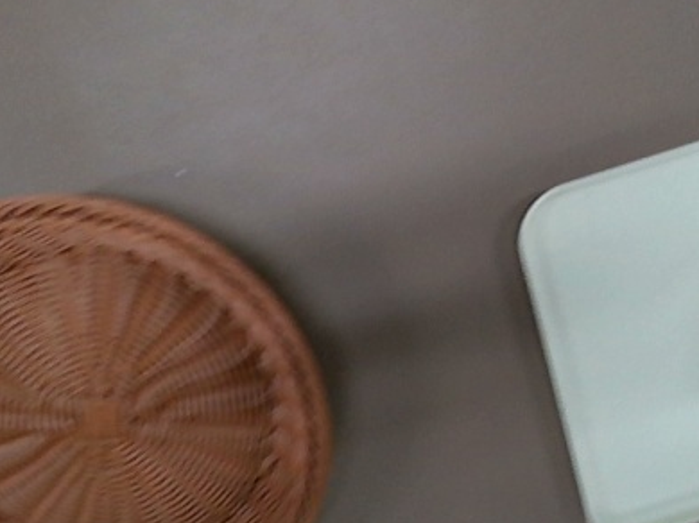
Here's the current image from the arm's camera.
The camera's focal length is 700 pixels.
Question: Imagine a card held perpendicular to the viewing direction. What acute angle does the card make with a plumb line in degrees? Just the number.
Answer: 80

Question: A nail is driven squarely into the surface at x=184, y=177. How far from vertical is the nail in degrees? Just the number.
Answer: 0

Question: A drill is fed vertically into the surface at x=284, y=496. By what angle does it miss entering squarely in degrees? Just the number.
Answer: 55

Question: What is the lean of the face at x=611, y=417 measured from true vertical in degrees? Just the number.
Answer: 89

